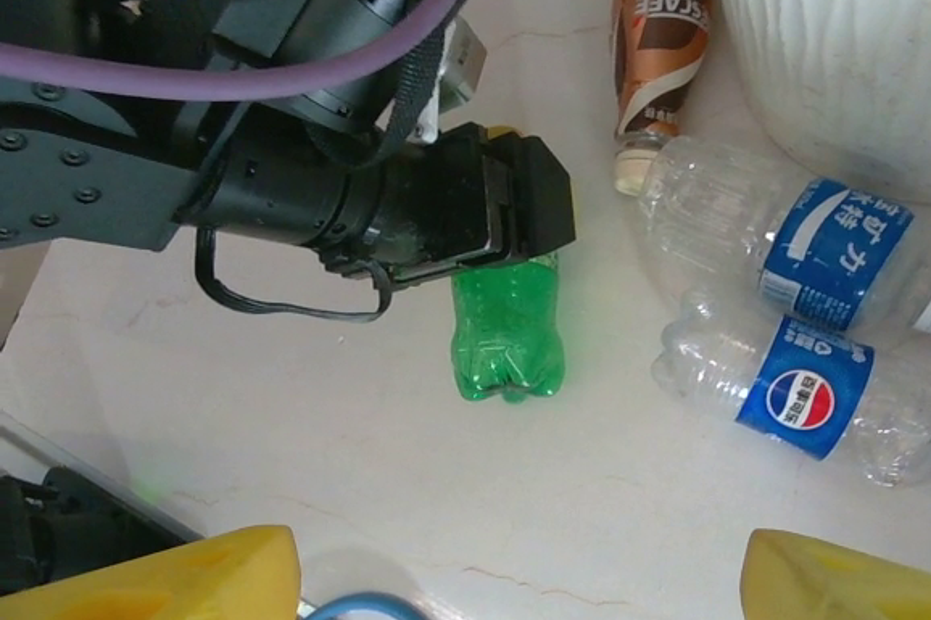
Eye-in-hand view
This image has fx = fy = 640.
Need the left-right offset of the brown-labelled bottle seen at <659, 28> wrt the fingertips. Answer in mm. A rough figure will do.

right by 76 millimeters

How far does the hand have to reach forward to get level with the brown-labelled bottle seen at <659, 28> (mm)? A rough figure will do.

317 millimeters

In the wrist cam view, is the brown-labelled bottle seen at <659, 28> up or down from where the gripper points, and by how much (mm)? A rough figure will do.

up by 67 millimeters

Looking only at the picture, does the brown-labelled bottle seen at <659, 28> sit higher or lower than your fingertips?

higher

